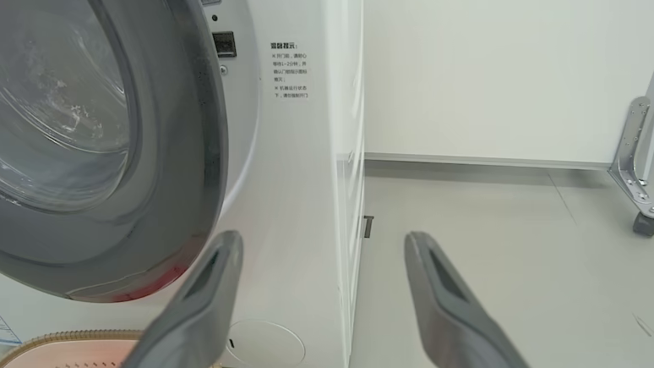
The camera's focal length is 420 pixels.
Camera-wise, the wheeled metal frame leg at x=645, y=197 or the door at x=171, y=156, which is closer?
That would be the door.
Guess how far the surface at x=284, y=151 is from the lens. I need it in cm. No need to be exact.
About 34cm.
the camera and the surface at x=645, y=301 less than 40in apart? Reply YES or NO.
YES
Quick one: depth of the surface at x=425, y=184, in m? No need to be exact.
Depth: 0.92m.
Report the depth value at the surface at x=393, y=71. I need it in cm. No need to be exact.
I'd estimate 87cm.
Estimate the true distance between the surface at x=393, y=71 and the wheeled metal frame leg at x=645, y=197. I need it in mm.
Somewhere around 512mm.
